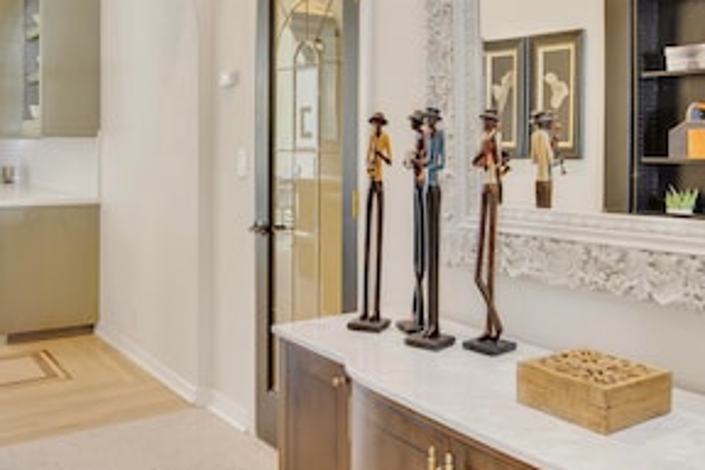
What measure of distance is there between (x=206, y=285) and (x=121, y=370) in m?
1.03

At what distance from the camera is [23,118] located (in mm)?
5574

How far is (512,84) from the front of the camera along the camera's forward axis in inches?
80.9

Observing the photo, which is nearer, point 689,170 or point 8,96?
point 689,170

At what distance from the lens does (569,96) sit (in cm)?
190

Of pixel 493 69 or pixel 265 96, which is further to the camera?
pixel 265 96

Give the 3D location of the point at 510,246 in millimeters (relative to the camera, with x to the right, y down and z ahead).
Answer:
(424, 20, 2081)

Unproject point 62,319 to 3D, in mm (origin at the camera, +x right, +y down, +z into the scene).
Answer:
(-1921, 535, 5084)

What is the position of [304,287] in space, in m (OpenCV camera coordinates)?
(-0.20, 0.20, 3.19)

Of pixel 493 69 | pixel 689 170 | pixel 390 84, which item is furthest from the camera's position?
pixel 390 84

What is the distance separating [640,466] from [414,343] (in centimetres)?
83

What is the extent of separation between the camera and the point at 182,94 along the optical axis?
387 centimetres

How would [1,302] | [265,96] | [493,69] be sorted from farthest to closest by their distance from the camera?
1. [1,302]
2. [265,96]
3. [493,69]

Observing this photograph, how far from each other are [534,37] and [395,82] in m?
0.64

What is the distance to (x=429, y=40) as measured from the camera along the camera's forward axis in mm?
2295

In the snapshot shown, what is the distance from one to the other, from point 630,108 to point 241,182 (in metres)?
2.14

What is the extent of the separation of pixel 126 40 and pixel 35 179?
2.46 m

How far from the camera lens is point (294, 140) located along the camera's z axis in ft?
10.4

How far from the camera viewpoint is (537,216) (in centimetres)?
200

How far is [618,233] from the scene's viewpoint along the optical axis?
5.92 ft

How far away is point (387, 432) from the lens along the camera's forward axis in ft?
5.93

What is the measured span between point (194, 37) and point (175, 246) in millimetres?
1107
